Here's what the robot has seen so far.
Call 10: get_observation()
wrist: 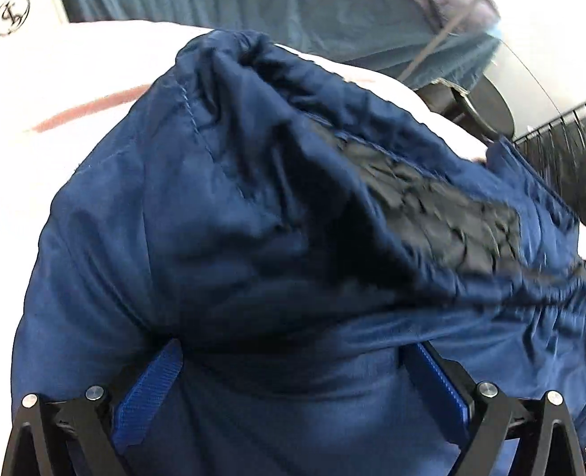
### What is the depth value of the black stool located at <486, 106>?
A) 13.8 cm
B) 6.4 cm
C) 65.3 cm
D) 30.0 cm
C

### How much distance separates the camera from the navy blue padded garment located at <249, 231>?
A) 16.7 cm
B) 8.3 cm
B

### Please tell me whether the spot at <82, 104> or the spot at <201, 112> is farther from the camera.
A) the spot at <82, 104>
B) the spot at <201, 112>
A

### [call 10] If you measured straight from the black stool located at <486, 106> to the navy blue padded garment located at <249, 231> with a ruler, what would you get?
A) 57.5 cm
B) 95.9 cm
B

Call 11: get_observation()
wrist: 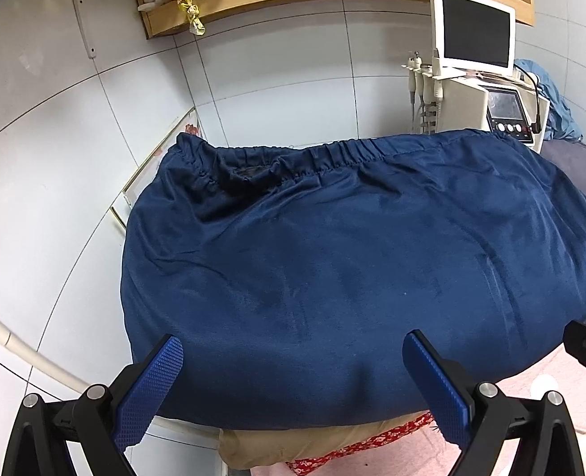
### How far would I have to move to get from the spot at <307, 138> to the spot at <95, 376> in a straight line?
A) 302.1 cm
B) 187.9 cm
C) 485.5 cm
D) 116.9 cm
D

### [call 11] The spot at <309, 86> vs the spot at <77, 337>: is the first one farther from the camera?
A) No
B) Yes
B

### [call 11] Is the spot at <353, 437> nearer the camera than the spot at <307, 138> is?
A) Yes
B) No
A

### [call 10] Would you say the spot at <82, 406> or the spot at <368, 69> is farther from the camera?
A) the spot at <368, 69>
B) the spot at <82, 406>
A

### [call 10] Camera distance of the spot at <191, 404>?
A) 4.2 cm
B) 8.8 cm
B

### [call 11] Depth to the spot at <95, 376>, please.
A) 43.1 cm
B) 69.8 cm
A

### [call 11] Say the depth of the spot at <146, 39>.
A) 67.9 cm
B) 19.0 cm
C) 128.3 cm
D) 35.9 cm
A

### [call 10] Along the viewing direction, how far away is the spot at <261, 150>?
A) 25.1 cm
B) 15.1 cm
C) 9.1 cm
C

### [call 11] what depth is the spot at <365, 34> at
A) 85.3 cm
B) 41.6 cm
A

